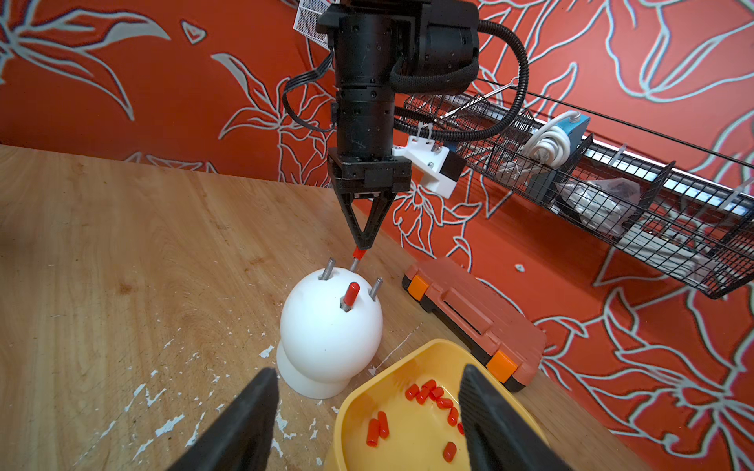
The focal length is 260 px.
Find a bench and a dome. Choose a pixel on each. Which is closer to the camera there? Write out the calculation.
Bench: pixel (103, 252), depth ≈ 33.0 cm
Dome: pixel (326, 338), depth ≈ 25.7 cm
Compare the depths: 25.7 < 33.0
Answer: dome
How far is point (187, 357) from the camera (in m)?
0.272
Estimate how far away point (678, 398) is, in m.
0.470
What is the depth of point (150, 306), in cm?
30.0
